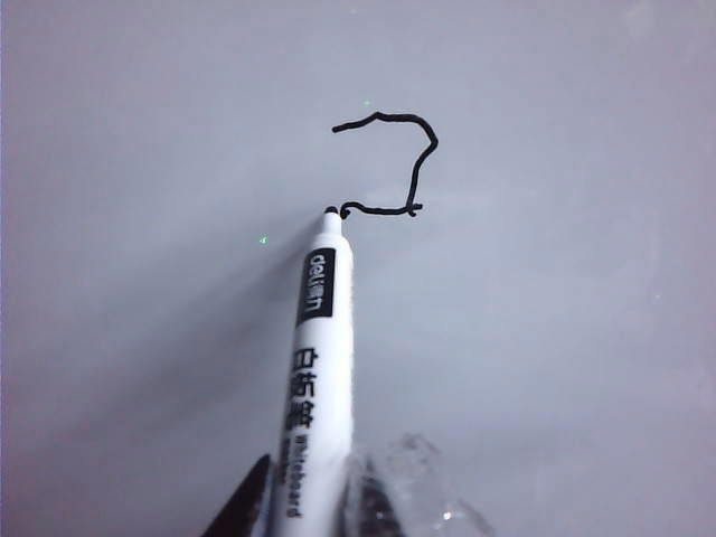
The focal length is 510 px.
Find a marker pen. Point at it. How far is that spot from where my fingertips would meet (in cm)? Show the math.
Where the fingertips would meet: pixel (316, 464), depth ≈ 9.6 cm
Marker pen: pixel (317, 427), depth ≈ 9.5 cm
Forward = object depth - fingertip depth = 9.5 - 9.6 = -0.1 cm
Right of the fingertips ≈ 0.0 cm
Down from the fingertips ≈ -0.7 cm
Straight-line distance = √(forward² + right² + down²) = √((-0.1)² + 0.0² + (-0.7)²) = 0.7 cm
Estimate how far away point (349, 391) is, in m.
0.108
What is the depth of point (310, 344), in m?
0.112
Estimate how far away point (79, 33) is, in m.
0.166
